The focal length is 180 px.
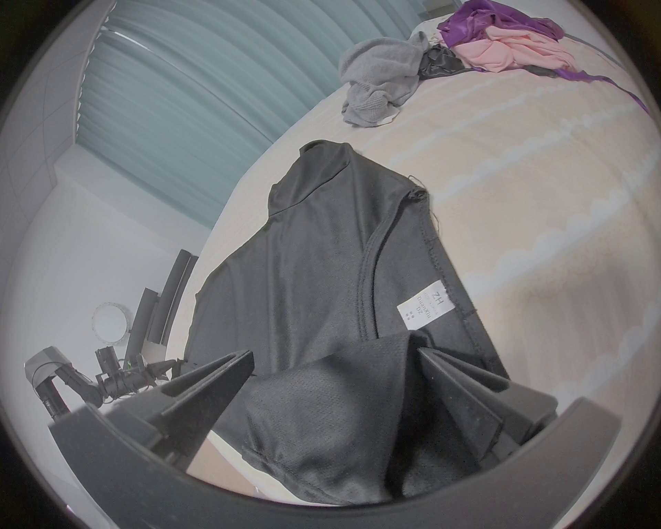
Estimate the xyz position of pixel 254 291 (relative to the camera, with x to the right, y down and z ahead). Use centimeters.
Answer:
(-10.1, 3.7, 22.8)

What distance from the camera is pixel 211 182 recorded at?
1624 mm

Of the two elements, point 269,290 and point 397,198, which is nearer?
point 397,198

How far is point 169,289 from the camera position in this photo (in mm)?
1567

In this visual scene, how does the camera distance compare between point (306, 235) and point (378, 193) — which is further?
point (306, 235)

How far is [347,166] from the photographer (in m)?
0.20

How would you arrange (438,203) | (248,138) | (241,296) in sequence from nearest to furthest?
(438,203), (241,296), (248,138)

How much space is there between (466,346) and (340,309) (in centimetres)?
8.6

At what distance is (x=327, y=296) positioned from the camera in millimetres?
145

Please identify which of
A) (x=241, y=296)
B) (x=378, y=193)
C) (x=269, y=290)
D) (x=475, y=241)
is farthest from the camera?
(x=241, y=296)

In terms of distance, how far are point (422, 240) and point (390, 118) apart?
22.5 centimetres

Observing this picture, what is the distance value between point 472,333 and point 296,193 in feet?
0.83

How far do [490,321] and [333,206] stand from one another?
17.4cm

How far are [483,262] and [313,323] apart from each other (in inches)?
5.07

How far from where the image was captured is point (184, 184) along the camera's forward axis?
1.59m

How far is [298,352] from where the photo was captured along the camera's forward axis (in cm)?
13.8

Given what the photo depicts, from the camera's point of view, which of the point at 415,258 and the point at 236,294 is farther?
the point at 236,294

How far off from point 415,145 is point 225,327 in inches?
14.10

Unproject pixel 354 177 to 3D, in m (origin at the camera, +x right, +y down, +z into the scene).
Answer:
(0.026, -0.091, 0.176)

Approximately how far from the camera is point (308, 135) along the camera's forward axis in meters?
0.47

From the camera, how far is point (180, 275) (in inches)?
67.23

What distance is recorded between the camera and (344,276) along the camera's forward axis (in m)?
0.14

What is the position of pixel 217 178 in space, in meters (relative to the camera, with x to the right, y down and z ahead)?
(-1.202, -0.917, 1.587)
